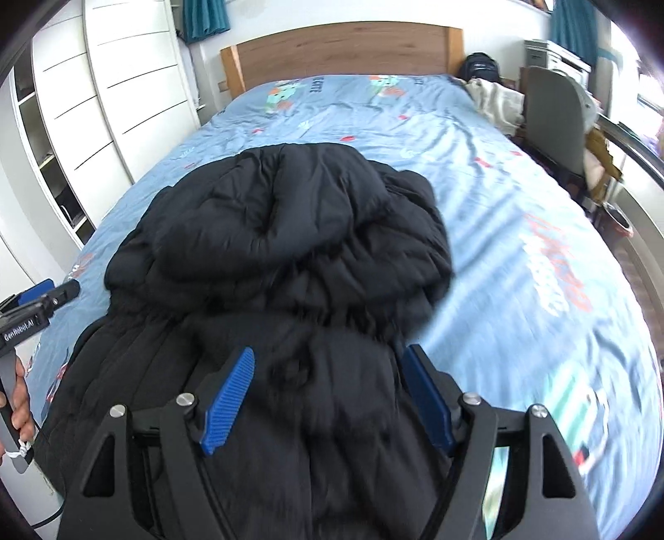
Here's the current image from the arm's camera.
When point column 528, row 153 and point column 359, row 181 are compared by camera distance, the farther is point column 528, row 153.
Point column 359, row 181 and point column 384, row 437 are 23.3 cm apart.
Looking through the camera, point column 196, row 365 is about 19.8 cm away.
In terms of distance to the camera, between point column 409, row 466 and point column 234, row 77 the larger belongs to point column 234, row 77.
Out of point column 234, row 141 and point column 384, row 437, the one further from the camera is point column 234, row 141.
